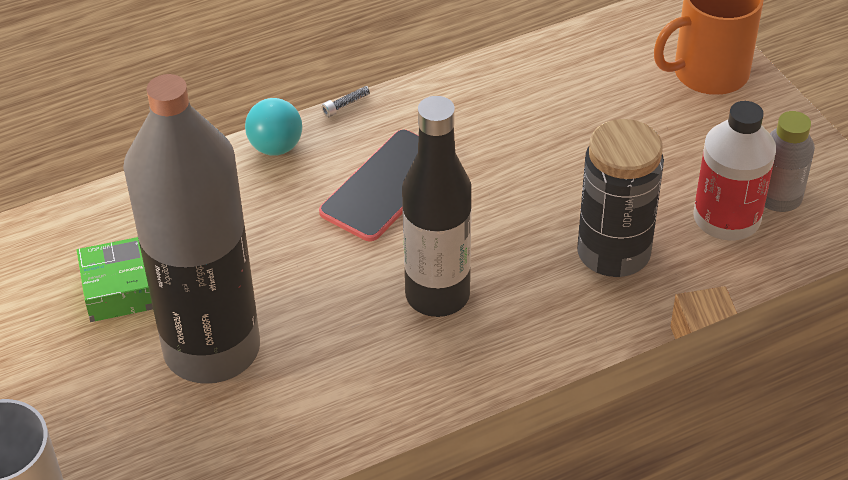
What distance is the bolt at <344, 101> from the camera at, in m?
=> Roughly 1.65 meters.
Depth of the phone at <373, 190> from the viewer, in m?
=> Roughly 1.56 meters.
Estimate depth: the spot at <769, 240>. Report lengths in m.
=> Roughly 1.53 meters.
